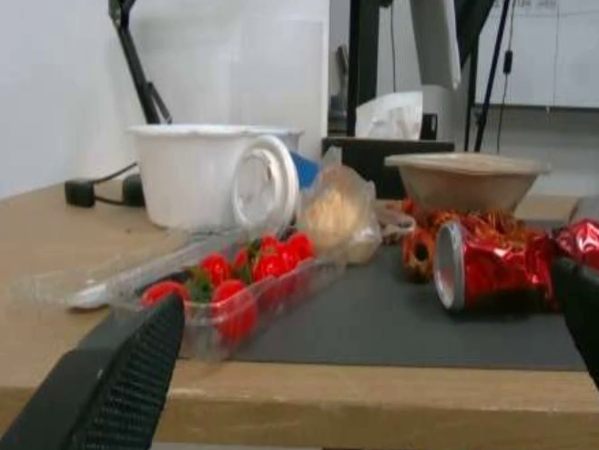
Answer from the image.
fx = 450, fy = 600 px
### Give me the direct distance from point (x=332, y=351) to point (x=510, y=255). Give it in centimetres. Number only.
13.3

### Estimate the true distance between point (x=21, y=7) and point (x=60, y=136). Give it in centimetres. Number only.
17.7

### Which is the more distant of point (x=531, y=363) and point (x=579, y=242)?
point (x=579, y=242)

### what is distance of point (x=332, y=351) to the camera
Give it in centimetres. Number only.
27.0

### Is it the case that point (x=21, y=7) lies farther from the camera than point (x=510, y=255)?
Yes

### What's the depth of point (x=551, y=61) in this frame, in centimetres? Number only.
242.6

